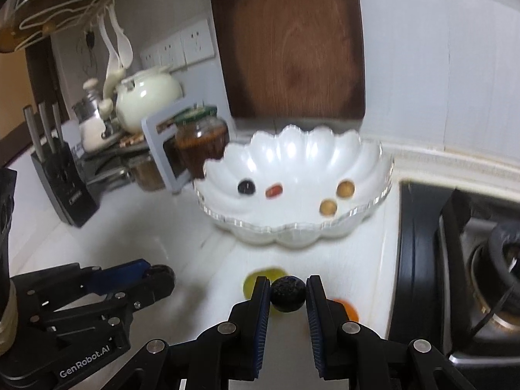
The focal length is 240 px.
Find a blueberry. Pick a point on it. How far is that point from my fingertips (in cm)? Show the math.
Where the fingertips would meet: pixel (289, 284), depth ≈ 12.9 cm
Blueberry: pixel (287, 290), depth ≈ 12.4 cm
Ahead = object depth − fingertip depth = 12.4 − 12.9 = -0.5 cm
Right of the fingertips ≈ -0.1 cm
Down from the fingertips ≈ 0.2 cm
Straight-line distance = √(ahead² + right² + down²) = √((-0.5)² + (-0.1)² + 0.2²) = 0.5 cm
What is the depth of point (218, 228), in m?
0.347
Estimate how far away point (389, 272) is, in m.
0.246
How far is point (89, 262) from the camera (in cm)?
32.2
